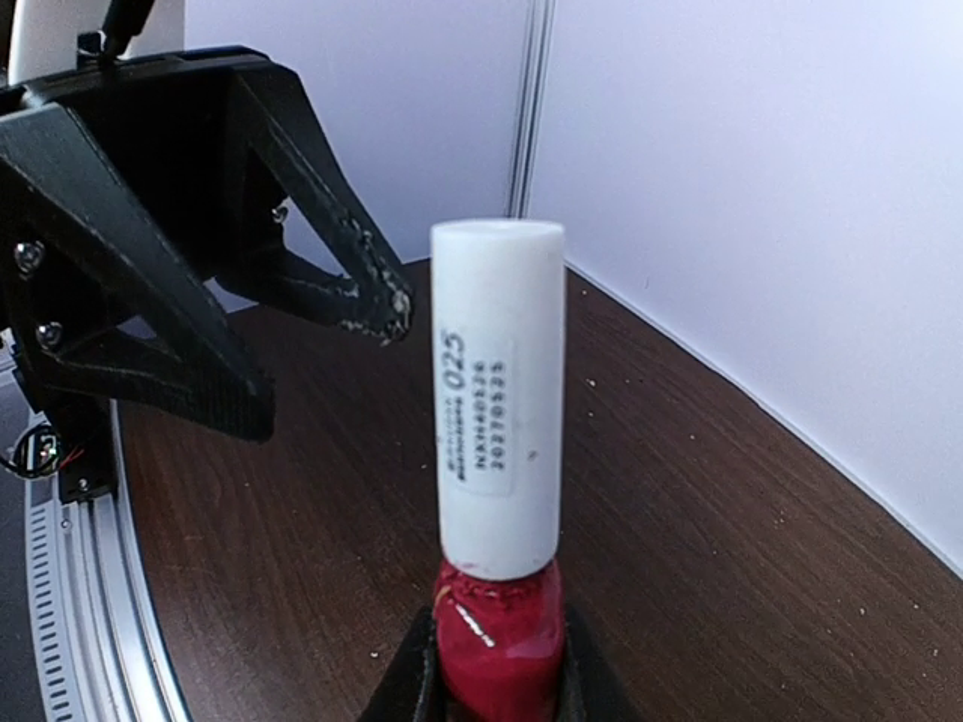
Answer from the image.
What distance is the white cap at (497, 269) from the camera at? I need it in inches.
1.9 in.
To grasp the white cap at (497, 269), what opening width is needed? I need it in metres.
0.014 m.
